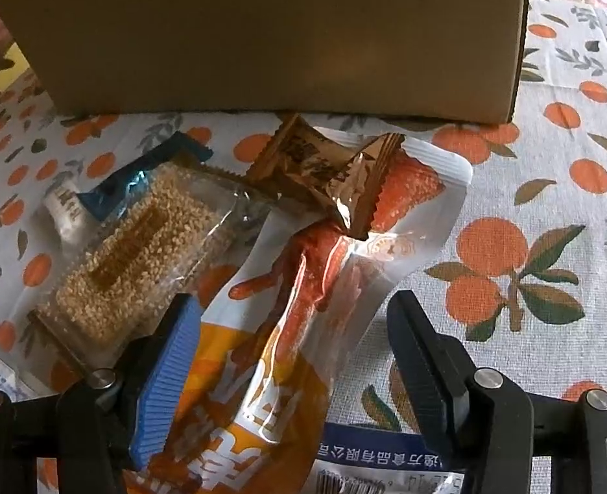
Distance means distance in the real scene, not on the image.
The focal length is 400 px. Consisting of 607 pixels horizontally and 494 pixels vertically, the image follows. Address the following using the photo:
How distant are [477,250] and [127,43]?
195 millimetres

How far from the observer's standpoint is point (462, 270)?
130mm

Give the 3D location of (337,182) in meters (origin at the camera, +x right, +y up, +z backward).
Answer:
(0.011, 0.020, -0.124)

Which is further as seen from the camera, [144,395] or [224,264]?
[224,264]

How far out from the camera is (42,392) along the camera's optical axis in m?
0.126

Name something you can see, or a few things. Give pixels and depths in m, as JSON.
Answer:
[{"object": "sesame bar pack", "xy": [142, 263], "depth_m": 0.133}, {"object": "small white pack", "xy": [64, 214], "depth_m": 0.166}, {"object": "blue wrapper", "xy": [139, 178], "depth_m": 0.167}, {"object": "tall cardboard box", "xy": [291, 10], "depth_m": 0.141}]

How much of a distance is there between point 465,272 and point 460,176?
0.107 feet

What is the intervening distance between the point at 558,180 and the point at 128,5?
21.3 cm

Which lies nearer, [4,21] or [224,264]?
[224,264]

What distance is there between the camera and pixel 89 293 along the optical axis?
13.1 cm

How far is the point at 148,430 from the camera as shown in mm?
72

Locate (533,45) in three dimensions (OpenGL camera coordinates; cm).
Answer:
(14.6, 12.1, -19.6)

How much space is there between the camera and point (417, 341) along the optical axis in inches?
3.49

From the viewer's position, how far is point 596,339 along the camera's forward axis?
0.104 m

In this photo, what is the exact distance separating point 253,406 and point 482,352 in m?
0.070

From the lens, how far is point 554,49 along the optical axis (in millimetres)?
191

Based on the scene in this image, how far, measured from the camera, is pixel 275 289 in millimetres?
128

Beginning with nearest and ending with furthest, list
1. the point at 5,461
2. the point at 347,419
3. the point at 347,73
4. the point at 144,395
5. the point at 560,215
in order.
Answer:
the point at 5,461
the point at 144,395
the point at 347,419
the point at 560,215
the point at 347,73
